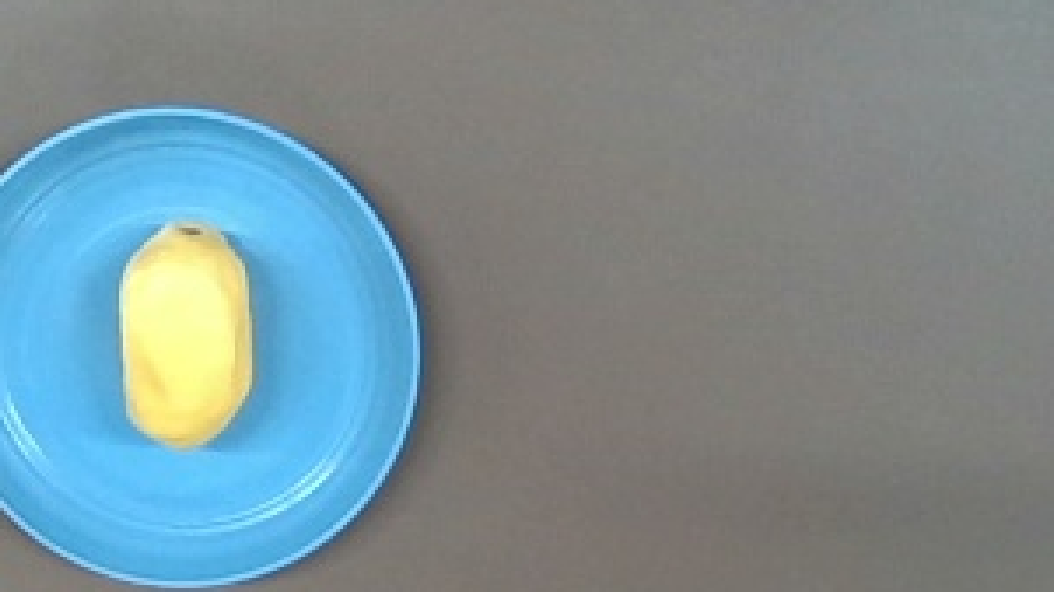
**To get the potato at (190, 334) out of the picture by the shortest sideways route, do I slide it right or left?**
Left.

**Sweeping sideways from the photo's centre, which direction gets you to the plate at (316, 397) before you hit the edge, right or left?**
Left.

**Which would take fewer copies to span the length of a table: the potato at (190, 334) or the plate at (316, 397)?**
The plate.

**Could the robot's hand more easily wrap fully around the plate at (316, 397) than around the potato at (190, 334)?**
No.

